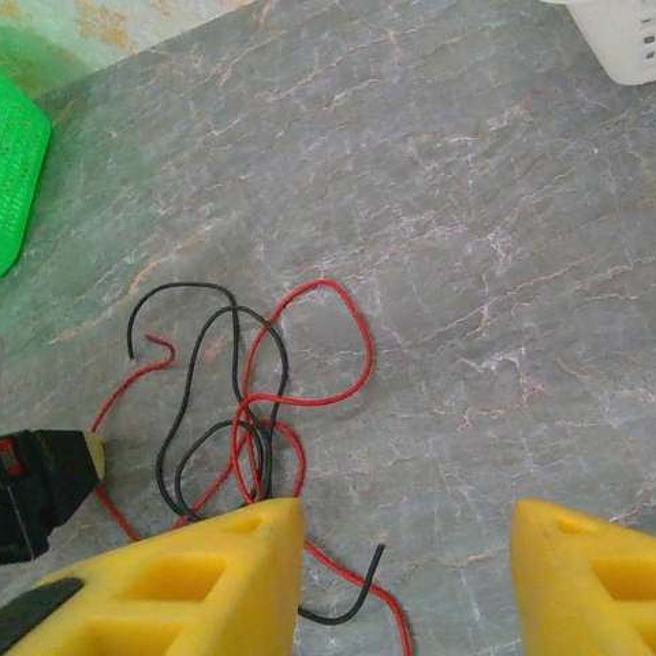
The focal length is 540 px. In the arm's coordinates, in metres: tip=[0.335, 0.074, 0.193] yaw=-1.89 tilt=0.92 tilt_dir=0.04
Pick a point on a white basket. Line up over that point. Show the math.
White basket: at (643, 40)
Going straight down, the gripper lands at: (574, 534)
Error right in the image ≈ 0.066 m
Error up in the image ≈ 0.217 m
Image right, in the arm's axes = (cos(yaw), sin(yaw)) = (cos(-1.89), sin(-1.89)) = (-0.314, -0.949)
Image up, in the arm's axes = (-sin(yaw), cos(yaw)) = (0.949, -0.314)
Move = error right * image right + error up * image up = 0.066 * (-0.314, -0.949) + 0.217 * (0.949, -0.314) = (0.185, -0.131) m
Goal = tip + move = (0.335, 0.074) + (0.185, -0.131) = (0.520, -0.057) m
Length of the move = sqrt(0.185^2 + (-0.131)^2) = 0.227 m
Lined up to begin with (within 0.02 m)? 0.227 >= 0.02, so no
